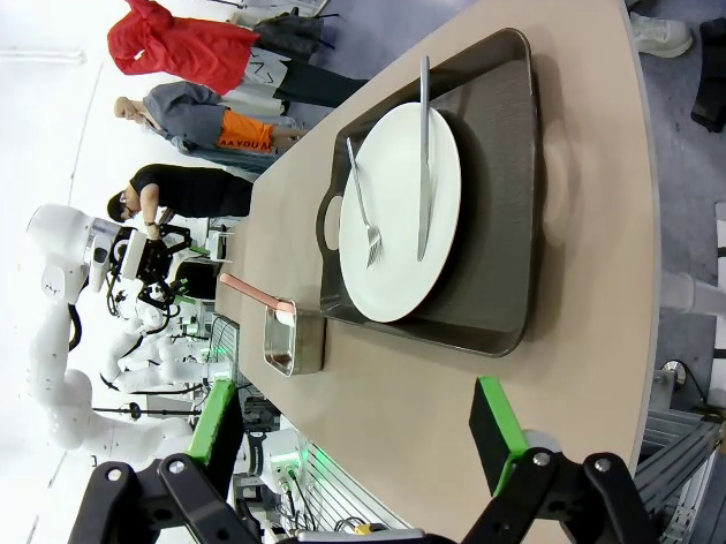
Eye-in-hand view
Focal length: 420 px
From the viewpoint of this photo, the tray at <503, 225> is 35.1 cm away.
In this photo, of the point at <182, 371> and the point at <409, 368>, the more distant one is the point at <182, 371>.
Along the camera's viewing axis, the point at <228, 158> is 339.3 cm out.
The camera depth at the point at <547, 314> is 30.3 cm.
Seen from the camera, the point at <581, 60> lies at a depth of 28.2 cm.
The image puts the point at <233, 279> at a depth of 67.7 cm.
From the viewpoint of this photo, the point at <470, 297> is 38.1 cm away.
